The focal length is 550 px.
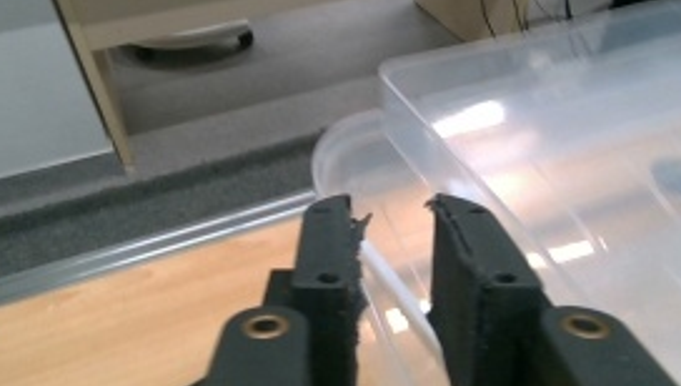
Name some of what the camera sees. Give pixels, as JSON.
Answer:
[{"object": "box", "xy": [619, 161]}]

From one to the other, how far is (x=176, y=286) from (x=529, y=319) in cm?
33.1

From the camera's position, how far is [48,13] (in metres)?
1.12

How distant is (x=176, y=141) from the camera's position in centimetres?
151.1

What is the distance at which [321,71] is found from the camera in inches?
69.45

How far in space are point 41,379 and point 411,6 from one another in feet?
6.55

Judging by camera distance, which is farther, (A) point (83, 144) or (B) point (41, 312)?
(A) point (83, 144)

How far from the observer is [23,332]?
13.77 inches

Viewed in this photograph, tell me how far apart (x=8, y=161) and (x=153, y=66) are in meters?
0.66

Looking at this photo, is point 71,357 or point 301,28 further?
point 301,28

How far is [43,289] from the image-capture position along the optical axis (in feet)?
3.73

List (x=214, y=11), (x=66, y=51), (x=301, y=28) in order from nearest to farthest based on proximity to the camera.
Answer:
(x=66, y=51) < (x=214, y=11) < (x=301, y=28)

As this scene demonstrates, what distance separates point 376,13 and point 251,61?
1.772ft

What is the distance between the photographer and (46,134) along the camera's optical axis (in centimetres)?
127.6

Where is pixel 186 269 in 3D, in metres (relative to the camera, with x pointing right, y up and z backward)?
(-0.110, -0.055, -0.385)

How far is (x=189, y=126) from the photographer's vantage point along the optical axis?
1562 mm

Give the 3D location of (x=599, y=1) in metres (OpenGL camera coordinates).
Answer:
(0.848, 0.627, -1.792)

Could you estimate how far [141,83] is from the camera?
1.73m
